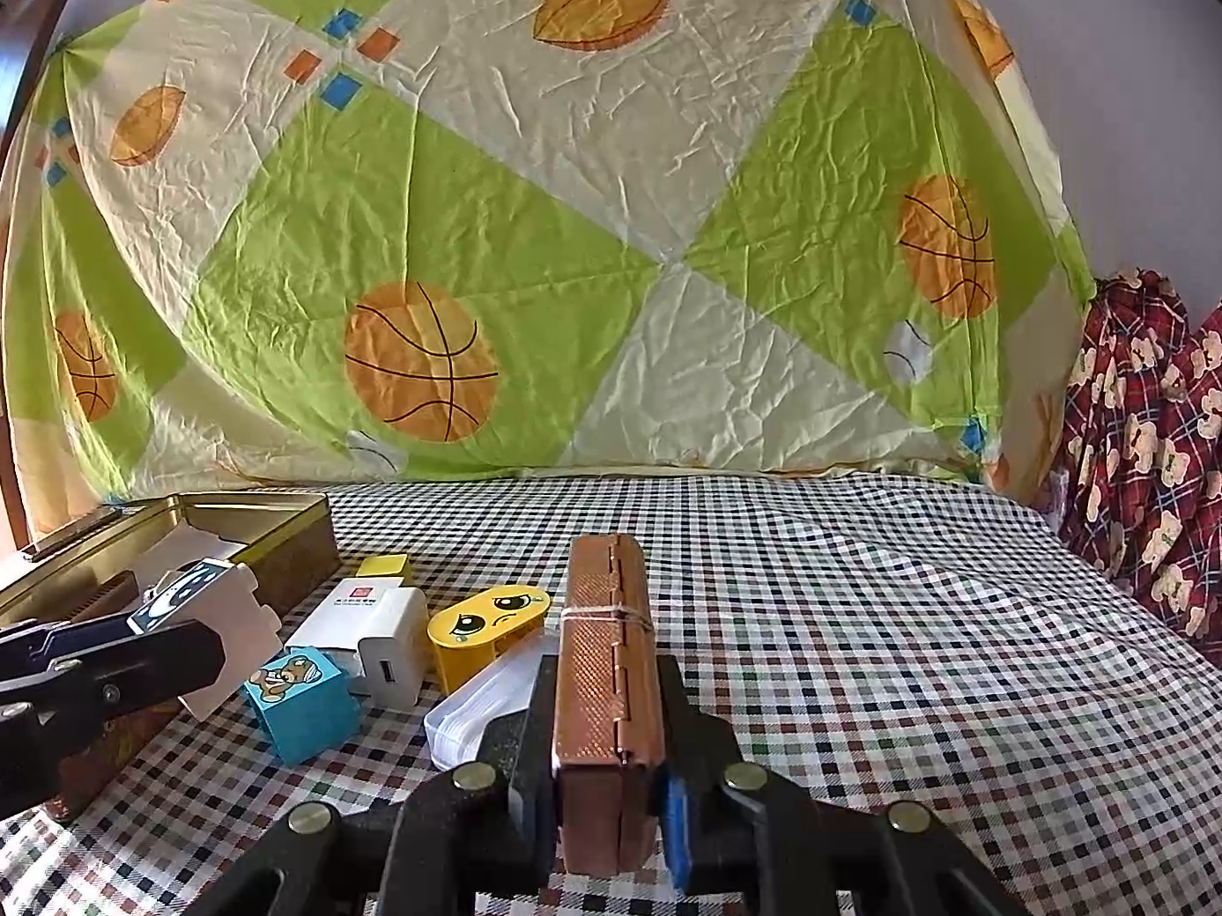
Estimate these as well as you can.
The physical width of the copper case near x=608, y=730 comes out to 2 cm.
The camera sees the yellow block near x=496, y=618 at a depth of 23 cm.
